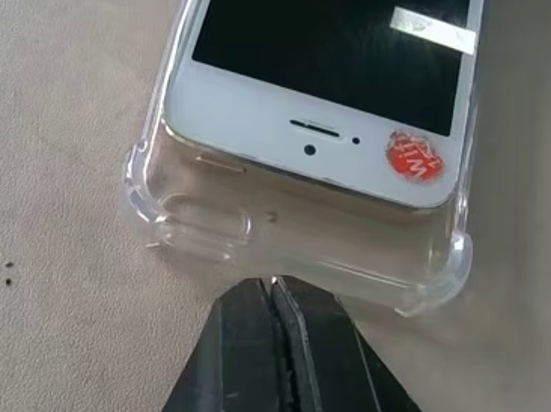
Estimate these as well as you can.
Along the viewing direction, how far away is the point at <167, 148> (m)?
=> 0.102 m.
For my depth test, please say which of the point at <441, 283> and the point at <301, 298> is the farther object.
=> The point at <441, 283>.
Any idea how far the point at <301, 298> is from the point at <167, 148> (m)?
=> 0.035 m.
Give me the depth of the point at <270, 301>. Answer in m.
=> 0.091 m.
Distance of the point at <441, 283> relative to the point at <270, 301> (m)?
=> 0.036 m.
